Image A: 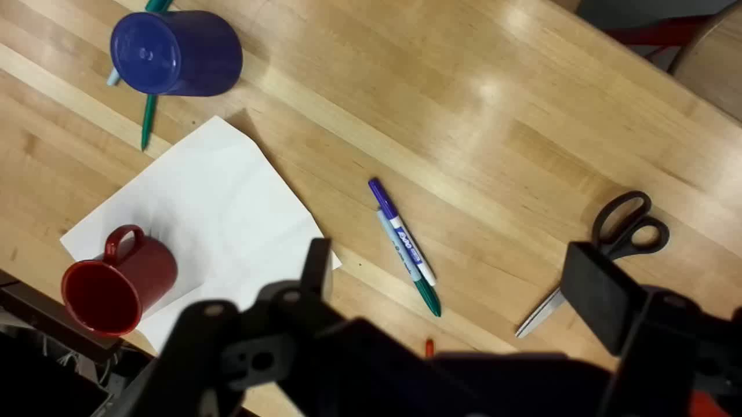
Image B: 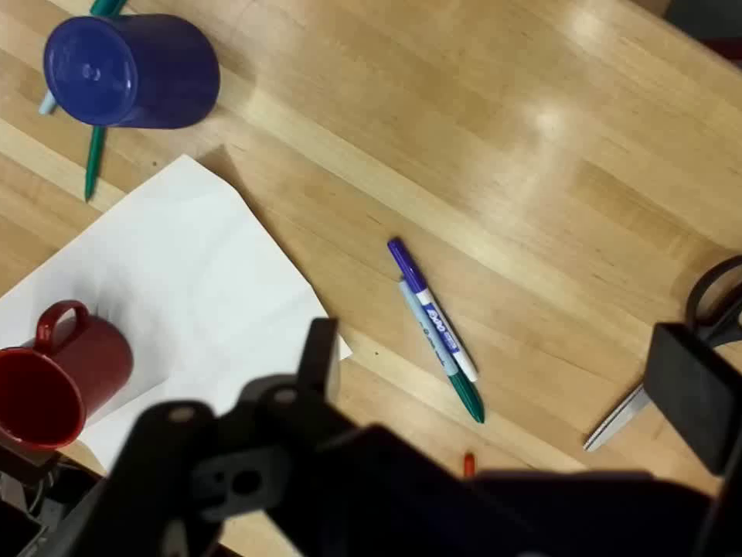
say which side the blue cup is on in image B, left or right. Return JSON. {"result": "left"}
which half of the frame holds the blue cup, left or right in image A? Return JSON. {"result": "left"}
